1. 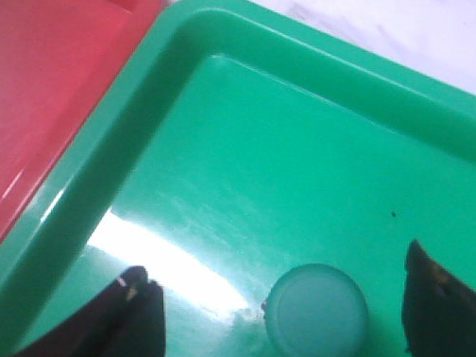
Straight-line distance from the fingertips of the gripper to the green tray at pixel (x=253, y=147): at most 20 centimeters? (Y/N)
Y.
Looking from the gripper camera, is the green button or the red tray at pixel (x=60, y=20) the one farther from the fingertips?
red tray
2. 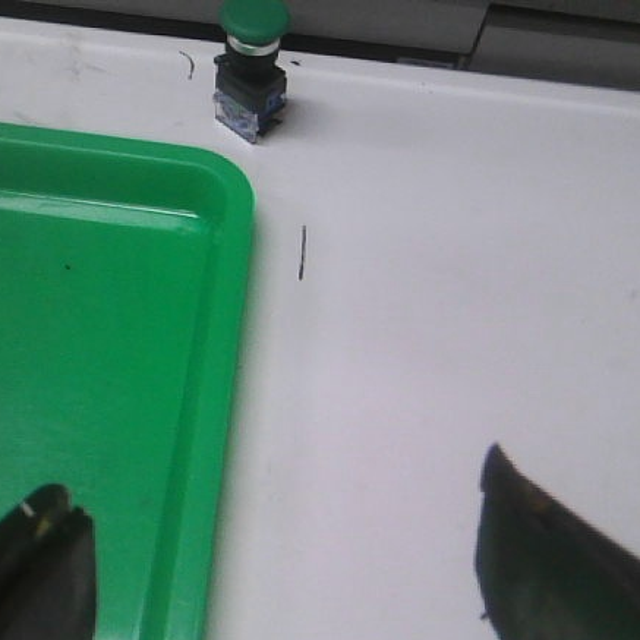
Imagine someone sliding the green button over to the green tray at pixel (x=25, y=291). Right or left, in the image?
left
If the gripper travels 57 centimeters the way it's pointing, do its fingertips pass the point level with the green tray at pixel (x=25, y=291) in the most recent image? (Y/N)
Y.
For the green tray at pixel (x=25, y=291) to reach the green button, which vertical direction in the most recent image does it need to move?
up
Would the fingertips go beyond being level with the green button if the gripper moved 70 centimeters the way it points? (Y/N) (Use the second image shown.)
Y.
